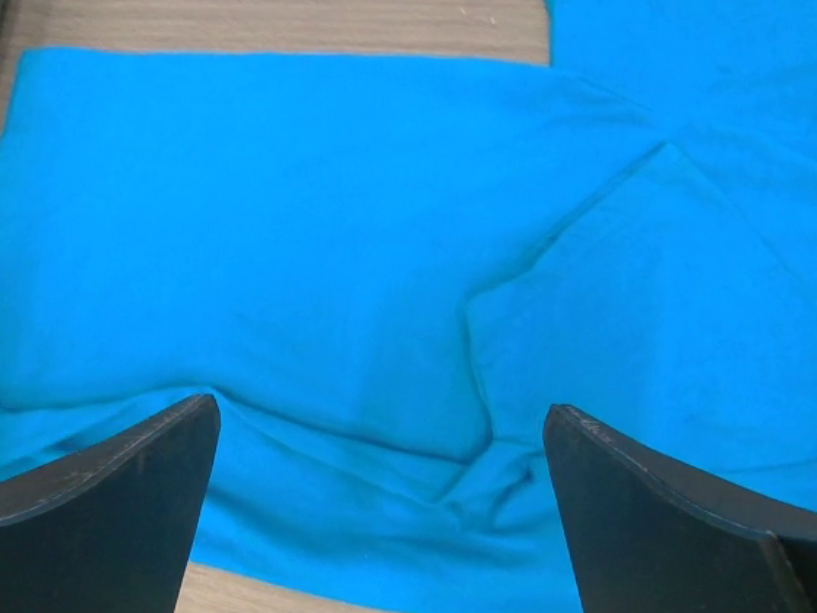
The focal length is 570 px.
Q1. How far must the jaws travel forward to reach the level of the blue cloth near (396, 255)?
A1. Looking down the gripper's axis, the fingertips are behind the blue cloth near (396, 255) by 18.2 cm.

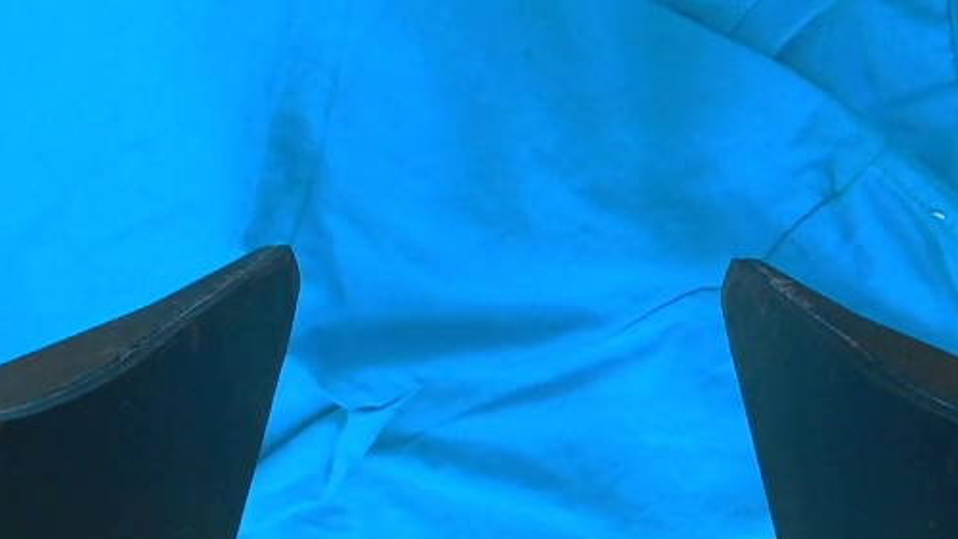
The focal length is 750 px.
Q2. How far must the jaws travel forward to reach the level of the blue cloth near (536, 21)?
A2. Looking down the gripper's axis, the fingertips are behind the blue cloth near (536, 21) by 11.0 cm.

